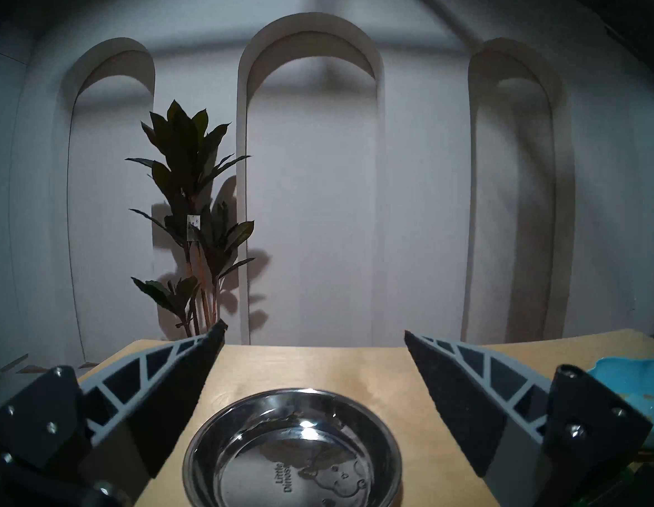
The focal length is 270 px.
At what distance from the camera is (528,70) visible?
5.264 ft

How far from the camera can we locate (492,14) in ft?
4.536

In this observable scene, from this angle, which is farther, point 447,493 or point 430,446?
point 430,446

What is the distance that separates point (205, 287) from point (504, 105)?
7.182 feet

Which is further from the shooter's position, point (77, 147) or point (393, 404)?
point (77, 147)

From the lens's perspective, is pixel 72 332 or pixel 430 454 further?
pixel 72 332

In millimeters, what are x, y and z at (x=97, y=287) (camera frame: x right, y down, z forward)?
(-1566, 228, 1631)

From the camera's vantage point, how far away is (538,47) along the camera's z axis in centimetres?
141.4

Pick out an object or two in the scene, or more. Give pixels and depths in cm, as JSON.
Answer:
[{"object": "shiny steel dish", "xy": [292, 464], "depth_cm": 25.0}]

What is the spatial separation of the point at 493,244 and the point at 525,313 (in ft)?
1.888

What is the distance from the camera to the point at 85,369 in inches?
64.11

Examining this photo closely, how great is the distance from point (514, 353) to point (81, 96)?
2.635m

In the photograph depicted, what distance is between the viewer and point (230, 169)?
1409 millimetres

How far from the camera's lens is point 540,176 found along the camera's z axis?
1.677 meters

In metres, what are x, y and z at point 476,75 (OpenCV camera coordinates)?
(0.979, -1.167, 1.602)

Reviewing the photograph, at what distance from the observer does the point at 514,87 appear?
63.64 inches

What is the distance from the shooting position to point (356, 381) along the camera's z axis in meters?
0.406

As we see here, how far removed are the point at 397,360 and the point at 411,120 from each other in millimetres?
1364
